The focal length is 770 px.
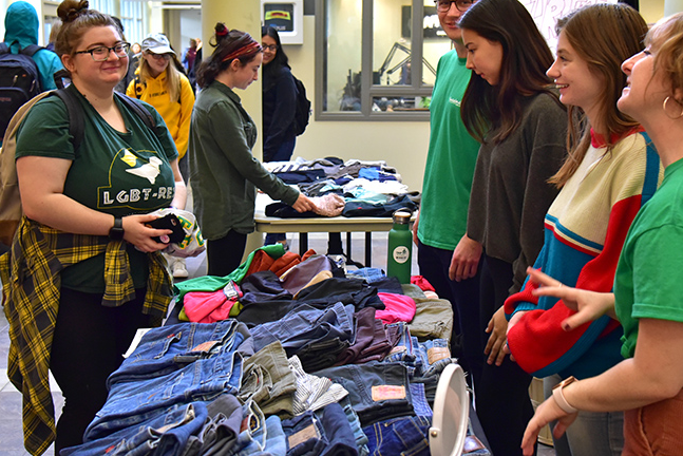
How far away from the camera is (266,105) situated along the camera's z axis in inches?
237

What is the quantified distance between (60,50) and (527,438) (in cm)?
174

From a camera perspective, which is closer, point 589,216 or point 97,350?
point 589,216

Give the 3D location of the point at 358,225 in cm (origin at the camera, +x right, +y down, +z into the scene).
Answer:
(8, -1, 357)

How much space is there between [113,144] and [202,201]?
1093 millimetres

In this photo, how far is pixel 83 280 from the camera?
7.57 feet

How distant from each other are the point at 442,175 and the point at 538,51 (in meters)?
0.60

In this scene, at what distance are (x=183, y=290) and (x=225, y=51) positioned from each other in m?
1.36

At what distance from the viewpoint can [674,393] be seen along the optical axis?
3.92ft

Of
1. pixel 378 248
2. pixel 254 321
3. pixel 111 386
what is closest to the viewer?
pixel 111 386

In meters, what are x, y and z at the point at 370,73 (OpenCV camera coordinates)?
(0.31, -1.68, 8.35)

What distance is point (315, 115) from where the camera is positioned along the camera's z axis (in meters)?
8.34

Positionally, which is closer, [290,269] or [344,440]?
[344,440]

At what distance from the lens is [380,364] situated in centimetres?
182

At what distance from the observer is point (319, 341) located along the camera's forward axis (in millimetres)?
1931

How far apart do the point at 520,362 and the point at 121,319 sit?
4.43 ft

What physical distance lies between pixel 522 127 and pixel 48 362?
4.99 feet

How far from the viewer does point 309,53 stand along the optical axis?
8.25m

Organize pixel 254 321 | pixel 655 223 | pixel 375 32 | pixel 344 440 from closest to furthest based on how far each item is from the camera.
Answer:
pixel 655 223
pixel 344 440
pixel 254 321
pixel 375 32

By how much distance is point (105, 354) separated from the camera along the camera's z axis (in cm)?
239

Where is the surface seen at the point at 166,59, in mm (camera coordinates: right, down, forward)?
(-1101, -1059, 4872)

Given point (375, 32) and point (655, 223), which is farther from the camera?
point (375, 32)

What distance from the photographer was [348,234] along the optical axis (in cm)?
434
